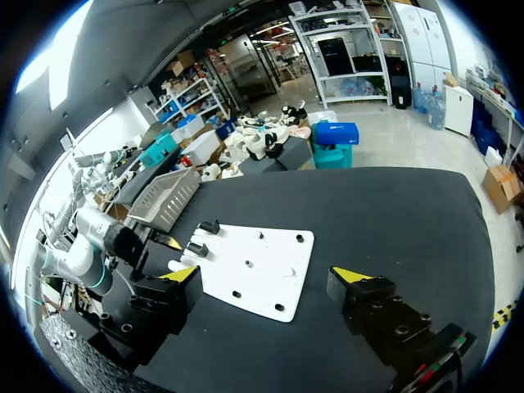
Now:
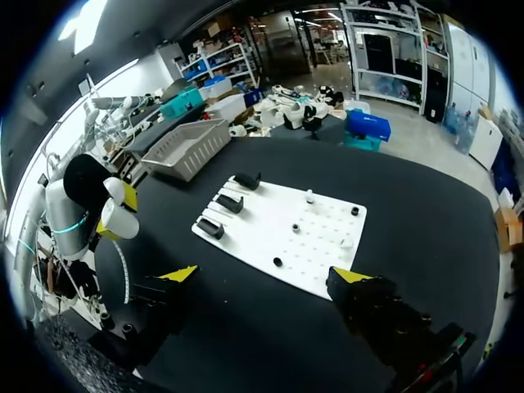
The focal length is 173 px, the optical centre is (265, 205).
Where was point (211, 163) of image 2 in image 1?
[185, 211]
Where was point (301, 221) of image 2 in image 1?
[254, 256]
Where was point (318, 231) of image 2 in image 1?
[269, 262]
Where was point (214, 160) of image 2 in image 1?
[187, 208]
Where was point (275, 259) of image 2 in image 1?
[234, 292]
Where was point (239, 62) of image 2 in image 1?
[207, 97]
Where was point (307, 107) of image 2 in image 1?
[267, 135]
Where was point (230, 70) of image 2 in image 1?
[200, 105]
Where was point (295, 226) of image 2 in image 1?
[247, 262]
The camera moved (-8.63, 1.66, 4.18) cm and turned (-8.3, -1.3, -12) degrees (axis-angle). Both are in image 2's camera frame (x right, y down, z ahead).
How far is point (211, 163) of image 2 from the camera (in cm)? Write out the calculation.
Match in image 1: (185, 211)
Lens distortion: too large to triangulate
Estimated depth: about 48.8 cm
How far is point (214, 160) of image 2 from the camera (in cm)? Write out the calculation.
Match in image 1: (187, 208)
Lens distortion: too large to triangulate
Estimated depth: about 49.5 cm
